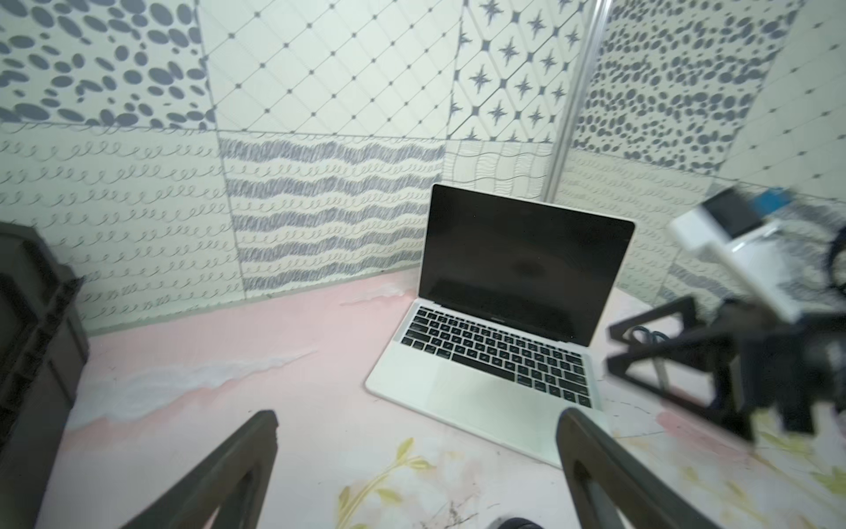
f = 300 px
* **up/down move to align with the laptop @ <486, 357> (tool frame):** 9.8 inches down
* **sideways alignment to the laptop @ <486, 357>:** 4.2 inches right
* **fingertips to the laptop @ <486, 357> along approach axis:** 11.1 inches
